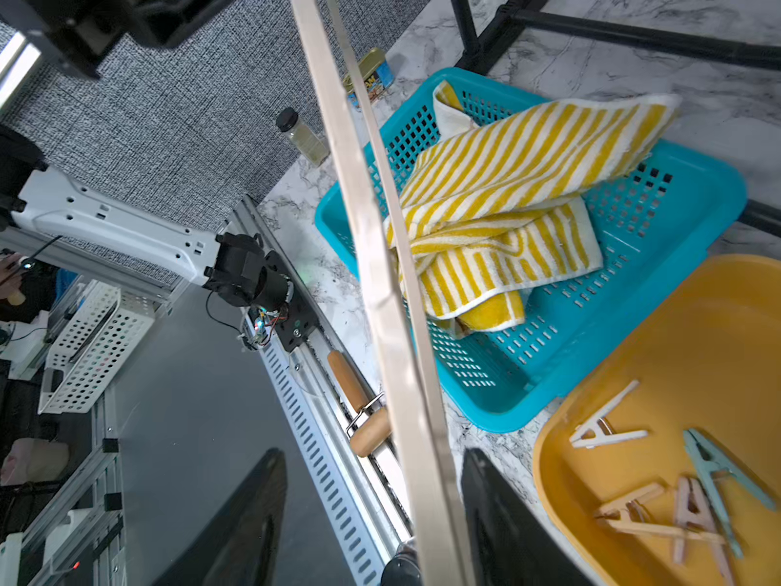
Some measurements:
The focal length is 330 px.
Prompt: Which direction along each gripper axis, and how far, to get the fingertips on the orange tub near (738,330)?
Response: 309 millimetres right, 70 millimetres down, 172 millimetres forward

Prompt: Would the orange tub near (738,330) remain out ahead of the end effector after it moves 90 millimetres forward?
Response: Yep

